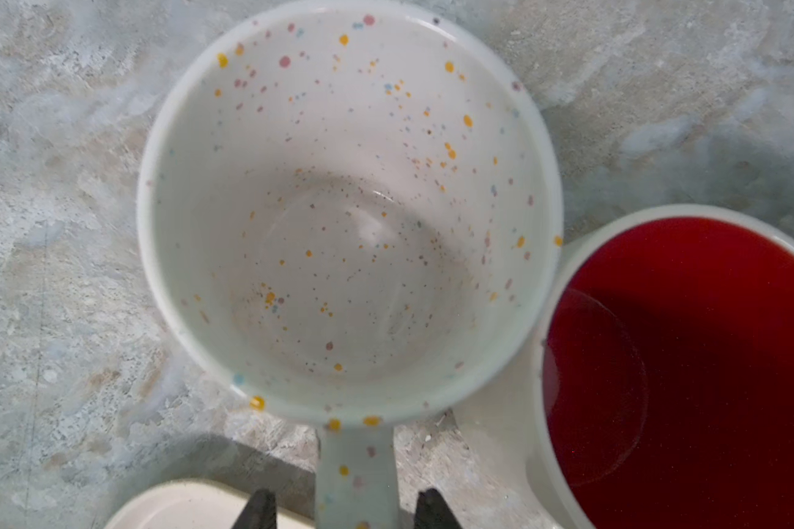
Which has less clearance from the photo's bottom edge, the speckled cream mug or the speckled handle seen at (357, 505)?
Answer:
The speckled handle.
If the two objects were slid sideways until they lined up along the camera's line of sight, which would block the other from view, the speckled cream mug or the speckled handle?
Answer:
The speckled handle.
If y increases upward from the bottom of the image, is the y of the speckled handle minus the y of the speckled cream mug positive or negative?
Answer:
Negative.
